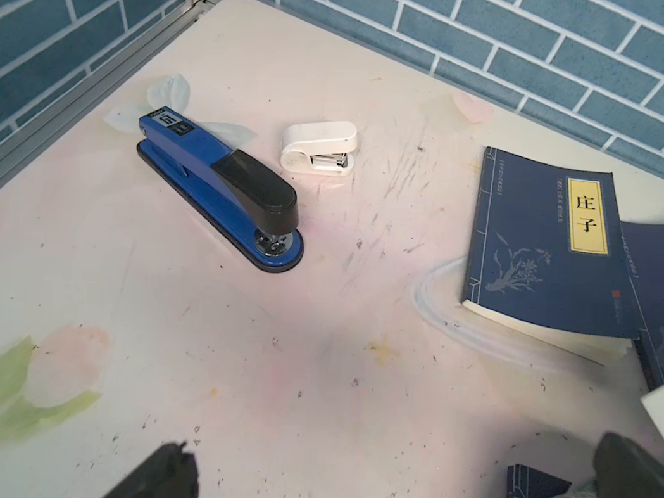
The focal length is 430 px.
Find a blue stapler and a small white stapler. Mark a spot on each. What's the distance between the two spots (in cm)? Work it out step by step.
Blue stapler: pixel (220, 186), depth ≈ 29.8 cm
Small white stapler: pixel (319, 146), depth ≈ 35.5 cm
Difference in the image plane ≈ 6.8 cm
Depth difference = 35.5 - 29.8 = 5.7 cm
Straight-line distance = √(difference in the image plane² + depth difference²) = √(6.8² + 5.7²) = 8.9 cm
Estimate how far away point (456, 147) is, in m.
0.449
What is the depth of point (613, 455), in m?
0.085
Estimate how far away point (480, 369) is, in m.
0.313
